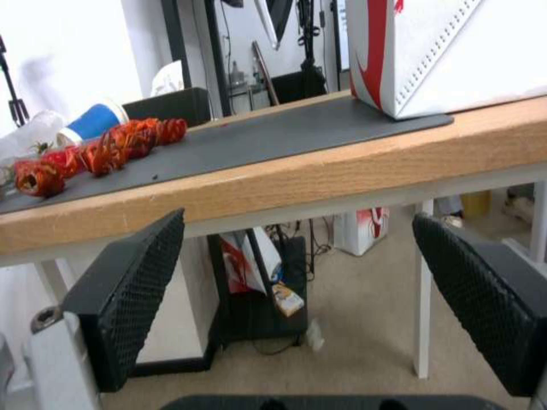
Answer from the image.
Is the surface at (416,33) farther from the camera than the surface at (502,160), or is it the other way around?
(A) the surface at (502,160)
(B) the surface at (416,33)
B
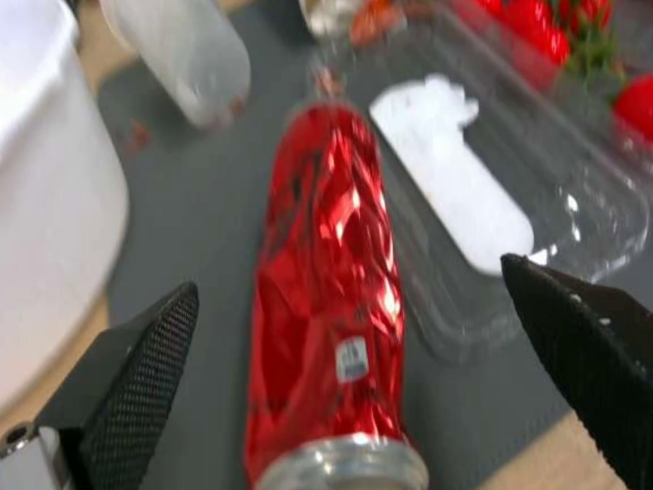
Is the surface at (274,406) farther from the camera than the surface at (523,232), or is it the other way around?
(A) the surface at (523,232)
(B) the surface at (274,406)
A
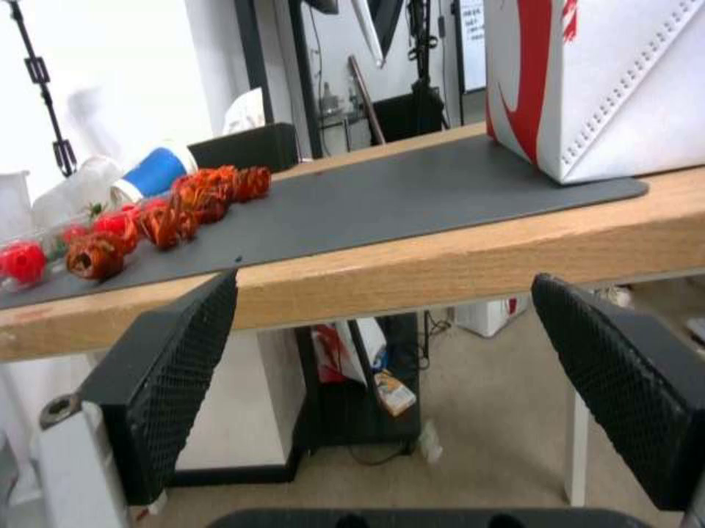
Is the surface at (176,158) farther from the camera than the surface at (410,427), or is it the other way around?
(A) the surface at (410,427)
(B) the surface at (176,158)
A
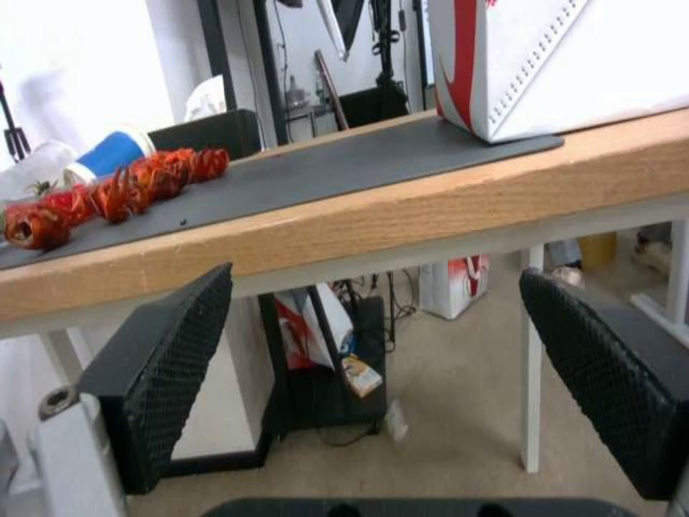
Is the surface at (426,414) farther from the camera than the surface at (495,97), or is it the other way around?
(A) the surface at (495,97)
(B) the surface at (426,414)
B
